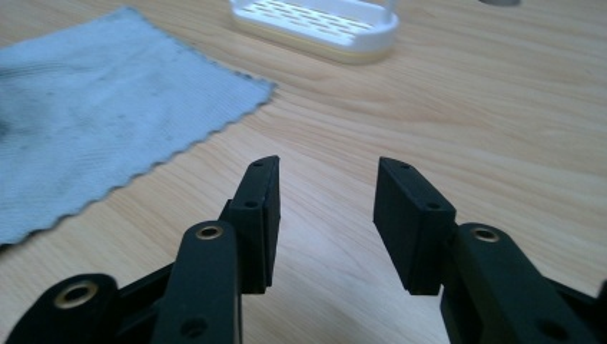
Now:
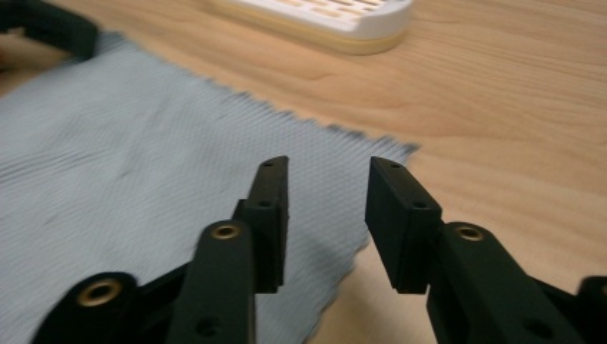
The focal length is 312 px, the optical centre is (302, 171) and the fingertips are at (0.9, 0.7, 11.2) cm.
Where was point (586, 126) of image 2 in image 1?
[525, 119]
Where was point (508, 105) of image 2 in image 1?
[469, 103]
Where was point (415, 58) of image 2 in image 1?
[399, 68]
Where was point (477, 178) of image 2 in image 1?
[441, 149]
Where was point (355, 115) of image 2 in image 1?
[350, 105]
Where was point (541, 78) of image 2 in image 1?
[495, 86]
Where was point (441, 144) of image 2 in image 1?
[415, 126]
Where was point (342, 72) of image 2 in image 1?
[340, 76]
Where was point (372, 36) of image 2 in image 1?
[365, 50]
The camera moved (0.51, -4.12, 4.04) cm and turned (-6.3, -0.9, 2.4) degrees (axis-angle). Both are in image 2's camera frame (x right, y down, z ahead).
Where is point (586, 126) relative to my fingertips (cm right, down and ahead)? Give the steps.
In image 1: (525, 119)
Lens distortion: small
With the camera's turn undone = (525, 119) rotated by (6.3, 0.9, -2.4) degrees = (535, 72)
Parallax in y = 72 − 126 = -54 px
Pixels from centre = 72 − 171 = -99 px
Depth = (focal length × move down − pixels from centre × move ahead) ÷ parallax = (312 × (-4.12) − (-99) × 4.04) ÷ (-54) = (-1285.44 − (-399.96)) ÷ (-54) = -885.48 ÷ (-54) = 16.4 cm
Right of the camera = (x − centre x) × depth ÷ focal length = (586 − 302) × 16.4 ÷ 312 = 14.9 cm
Down from the camera = (y − centre y) × depth ÷ focal length = (126 − 171) × 16.4 ÷ 312 = -2.4 cm
From the fingertips = (right, down, depth) − fingertips = (14.9, -2.4, 16.4) − (0.9, 0.7, 11.2) = (14.0, -3.1, 5.2) cm
Is that point where the fingertips would close? no
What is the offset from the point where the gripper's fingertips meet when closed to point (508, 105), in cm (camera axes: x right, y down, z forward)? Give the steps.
In image 1: (469, 103)
Lens distortion: small
With the camera's turn undone = (469, 103) rotated by (6.3, 0.9, -2.4) degrees = (477, 58)
Parallax in y = 58 − 105 = -47 px
Pixels from centre = 58 − 171 = -113 px
Depth = (focal length × move down − pixels from centre × move ahead) ÷ parallax = (312 × (-4.12) − (-113) × 4.04) ÷ (-47) = (-1285.44 − (-456.52)) ÷ (-47) = -828.92 ÷ (-47) = 17.6 cm
Right of the camera = (x − centre x) × depth ÷ focal length = (508 − 302) × 17.6 ÷ 312 = 11.6 cm
Down from the camera = (y − centre y) × depth ÷ focal length = (105 − 171) × 17.6 ÷ 312 = -3.7 cm
From the fingertips = (right, down, depth) − fingertips = (11.6, -3.7, 17.6) − (0.9, 0.7, 11.2) = (10.7, -4.4, 6.4) cm
Is that point where the fingertips would close? no
